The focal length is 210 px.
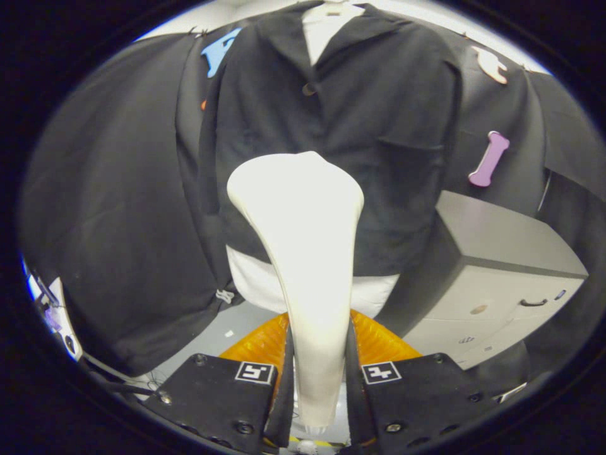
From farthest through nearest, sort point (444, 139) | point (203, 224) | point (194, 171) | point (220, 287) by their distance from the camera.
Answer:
point (220, 287) > point (203, 224) > point (194, 171) > point (444, 139)

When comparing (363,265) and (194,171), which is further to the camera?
(194,171)

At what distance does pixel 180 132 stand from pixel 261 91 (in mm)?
802

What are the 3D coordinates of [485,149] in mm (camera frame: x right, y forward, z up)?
(722, 532, 383)

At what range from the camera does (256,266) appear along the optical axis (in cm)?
38.8

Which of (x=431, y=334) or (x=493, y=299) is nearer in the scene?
(x=493, y=299)

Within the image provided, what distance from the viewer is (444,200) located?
0.36 m

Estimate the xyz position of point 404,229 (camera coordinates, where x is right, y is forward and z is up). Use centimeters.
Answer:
(15.0, 28.3, -0.2)

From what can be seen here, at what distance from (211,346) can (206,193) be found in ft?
3.83

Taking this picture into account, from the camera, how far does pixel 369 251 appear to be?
30.9cm

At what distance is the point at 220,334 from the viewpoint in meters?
1.07

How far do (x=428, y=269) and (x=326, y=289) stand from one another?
255 mm

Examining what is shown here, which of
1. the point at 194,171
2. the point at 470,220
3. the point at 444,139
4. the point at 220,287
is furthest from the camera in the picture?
the point at 220,287

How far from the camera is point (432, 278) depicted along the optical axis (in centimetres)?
27.0

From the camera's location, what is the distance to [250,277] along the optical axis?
41.0 centimetres

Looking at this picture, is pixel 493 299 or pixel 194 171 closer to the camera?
pixel 493 299

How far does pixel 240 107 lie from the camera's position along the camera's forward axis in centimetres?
25.9

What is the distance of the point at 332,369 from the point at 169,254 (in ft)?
3.62

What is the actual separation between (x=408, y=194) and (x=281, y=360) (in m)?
0.28

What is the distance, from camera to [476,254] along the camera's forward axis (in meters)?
0.20

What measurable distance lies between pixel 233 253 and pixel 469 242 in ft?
1.34

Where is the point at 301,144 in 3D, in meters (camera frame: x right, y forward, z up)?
(-0.004, 0.265, 0.131)

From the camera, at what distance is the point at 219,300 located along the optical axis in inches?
50.72
